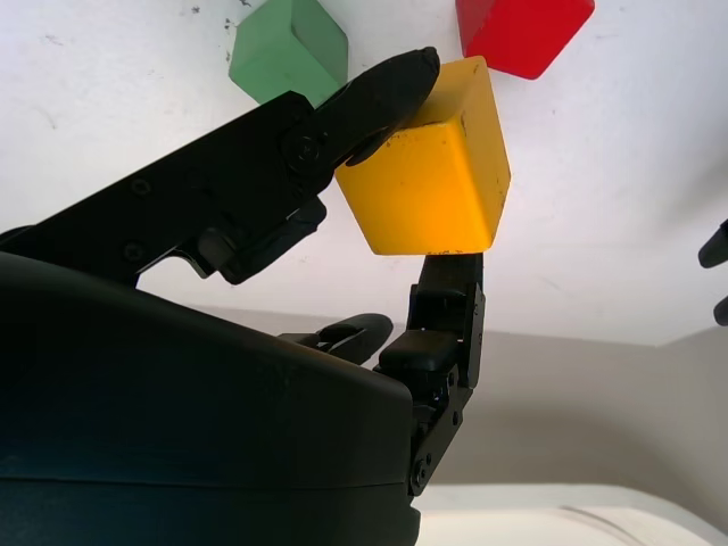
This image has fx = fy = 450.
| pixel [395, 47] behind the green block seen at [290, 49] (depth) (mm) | 52 |
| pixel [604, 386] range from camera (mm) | 886 |
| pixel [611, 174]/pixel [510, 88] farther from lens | pixel [611, 174] |
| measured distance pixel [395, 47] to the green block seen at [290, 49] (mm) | 83 |
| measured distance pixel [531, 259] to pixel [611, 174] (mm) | 173 |
